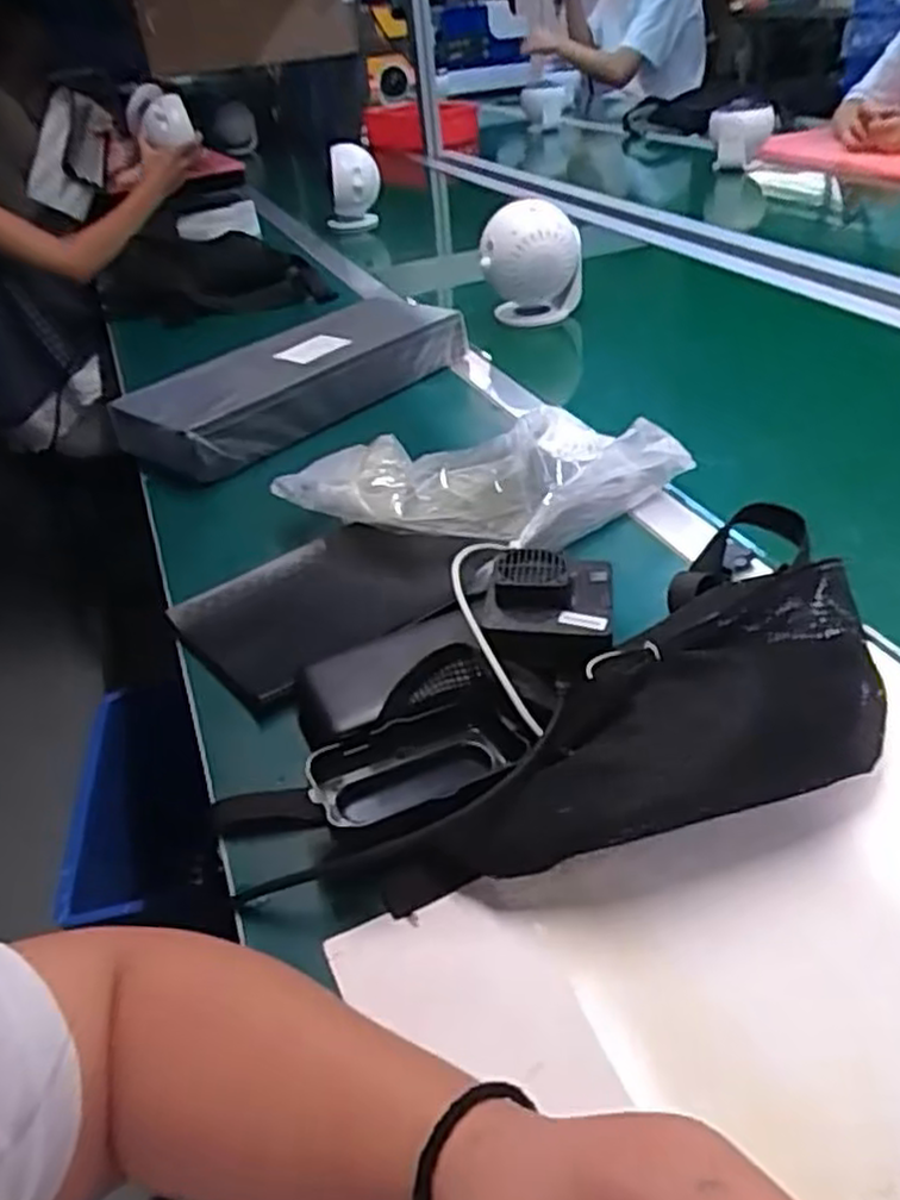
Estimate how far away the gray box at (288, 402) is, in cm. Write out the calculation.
Edges: (128, 454), (463, 322)
Actual size ≈ 37.3 cm
Size in pixels = √((463 − 128)² + (454 − 322)²) = 360 px
Focal length ≈ 870 px
Distance from the camera = focal length × actual size / size in pixels = 870 × 37.3 / 360 = 90.1 cm
